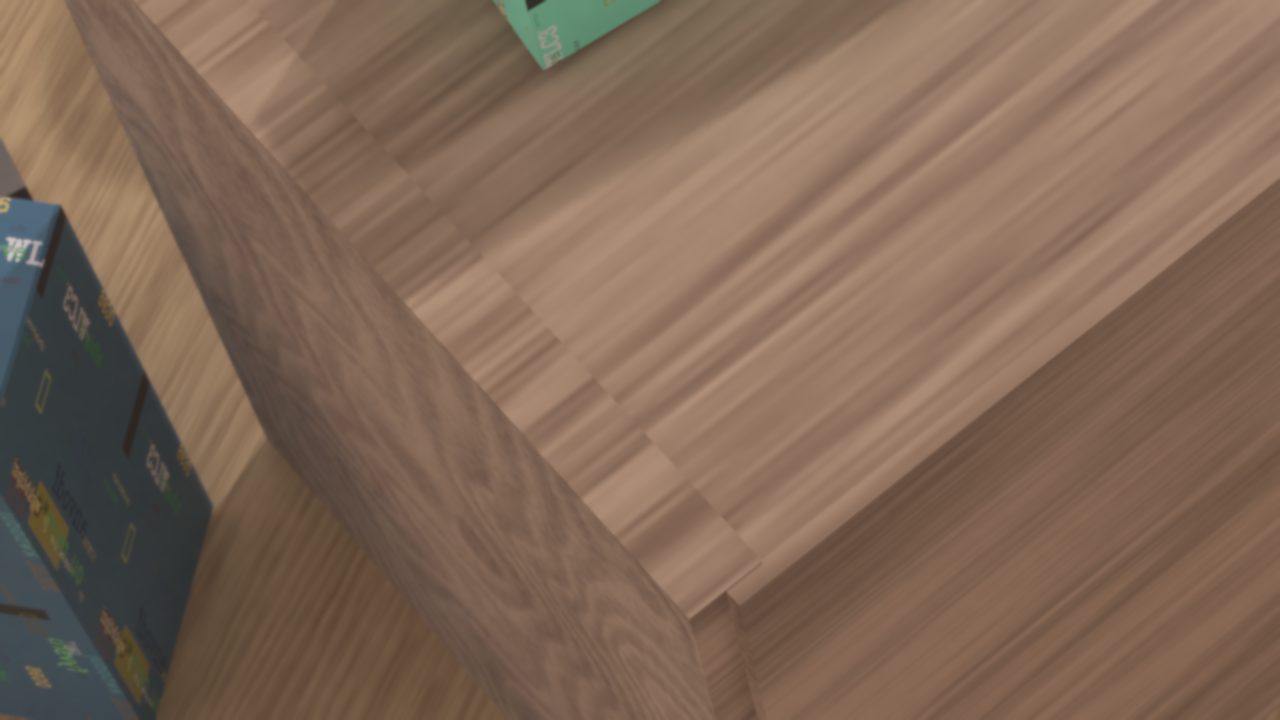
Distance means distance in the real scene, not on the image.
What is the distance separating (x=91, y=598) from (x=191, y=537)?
7.0 cm

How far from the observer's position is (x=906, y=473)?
687 mm

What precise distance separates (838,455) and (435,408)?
0.10 m

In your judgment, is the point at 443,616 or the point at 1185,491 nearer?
the point at 1185,491

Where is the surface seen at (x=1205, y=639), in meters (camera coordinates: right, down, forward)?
(0.119, 0.059, 0.864)

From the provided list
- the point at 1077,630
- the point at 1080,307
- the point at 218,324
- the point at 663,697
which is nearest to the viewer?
the point at 1080,307

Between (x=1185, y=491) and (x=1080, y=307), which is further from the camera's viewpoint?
(x=1185, y=491)

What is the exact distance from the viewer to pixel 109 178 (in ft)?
3.40

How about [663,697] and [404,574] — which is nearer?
[663,697]

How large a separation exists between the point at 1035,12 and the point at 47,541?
26.7 cm

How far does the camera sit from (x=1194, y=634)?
33.72 inches

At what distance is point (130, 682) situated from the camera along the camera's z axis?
94.5cm

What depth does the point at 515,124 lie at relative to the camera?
725 mm

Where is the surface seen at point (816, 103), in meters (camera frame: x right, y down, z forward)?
(0.031, -0.045, 0.720)

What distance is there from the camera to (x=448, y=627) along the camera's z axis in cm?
94.2

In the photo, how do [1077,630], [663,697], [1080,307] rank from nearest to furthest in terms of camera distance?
[1080,307] → [663,697] → [1077,630]

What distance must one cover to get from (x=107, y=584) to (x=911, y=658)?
23.6 cm

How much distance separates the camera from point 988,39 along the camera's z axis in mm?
722

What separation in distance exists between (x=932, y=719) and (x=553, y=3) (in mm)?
165

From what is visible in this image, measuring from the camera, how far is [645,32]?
73.1 centimetres

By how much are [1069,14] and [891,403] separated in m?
0.08

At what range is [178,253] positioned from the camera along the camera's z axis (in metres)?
1.02

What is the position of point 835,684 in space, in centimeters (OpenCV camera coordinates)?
(3.5, 5.8, 73.6)
